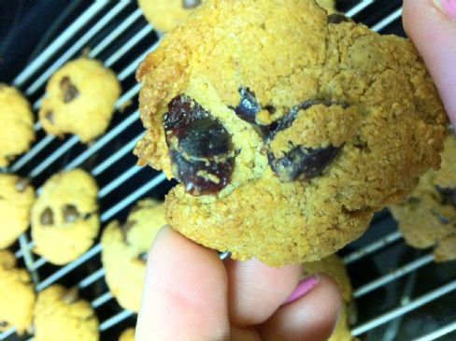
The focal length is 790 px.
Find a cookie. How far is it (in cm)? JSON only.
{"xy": [130, 251], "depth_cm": 35.9}
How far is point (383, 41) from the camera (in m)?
0.239
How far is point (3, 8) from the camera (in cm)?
36.0
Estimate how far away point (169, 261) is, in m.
0.270
